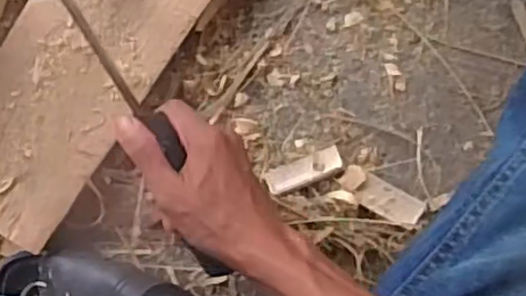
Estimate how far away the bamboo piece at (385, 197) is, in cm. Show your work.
Endpoints: (357, 187), (421, 221)
True size: about 6.6 cm
Size in the image = sqrt((421 - 357)^2 + (221 - 187)^2) = 72 px
Focal length: about 710 px
Distance = focal length * true size / size in the image = 710 * 6.6 / 72 = 65.1 cm
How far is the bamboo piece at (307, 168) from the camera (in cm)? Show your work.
Endpoints: (267, 187), (341, 156)
True size: about 7.2 cm
Size in the image = sqrt((341 - 267)^2 + (187 - 156)^2) = 80 px
Distance = focal length * true size / size in the image = 710 * 7.2 / 80 = 63.9 cm
